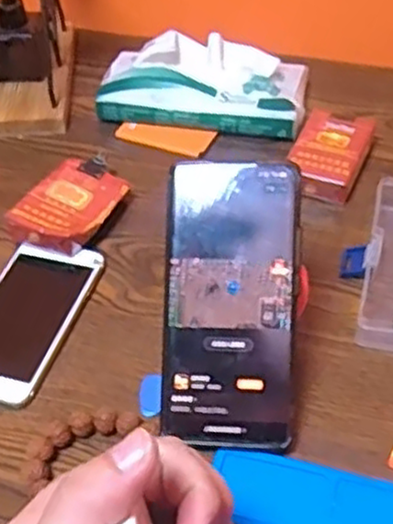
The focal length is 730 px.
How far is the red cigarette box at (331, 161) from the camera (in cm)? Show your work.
Edges: (363, 116), (327, 202)
Real span across the view ≈ 7.4 cm
Apparent span = √((363 − 327)² + (202 − 116)²) = 93 px
Depth = focal length × real span / apparent span = 730 × 7.4 / 93 = 58.1 cm
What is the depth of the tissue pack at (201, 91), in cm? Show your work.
Edges: (106, 72), (306, 91)
Real span across the view ≈ 17.4 cm
Apparent span = √((306 − 106)² + (91 − 72)²) = 201 px
Depth = focal length × real span / apparent span = 730 × 17.4 / 201 = 63.2 cm
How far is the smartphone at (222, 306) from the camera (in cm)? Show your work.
Edges: (235, 162), (227, 449)
Real span across the view ≈ 16.4 cm
Apparent span = √((235 − 227)² + (449 − 162)²) = 287 px
Depth = focal length × real span / apparent span = 730 × 16.4 / 287 = 41.7 cm
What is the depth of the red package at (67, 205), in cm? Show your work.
Edges: (95, 161), (17, 240)
Real span across the view ≈ 8.4 cm
Apparent span = √((95 − 17)² + (240 − 161)²) = 111 px
Depth = focal length × real span / apparent span = 730 × 8.4 / 111 = 55.2 cm
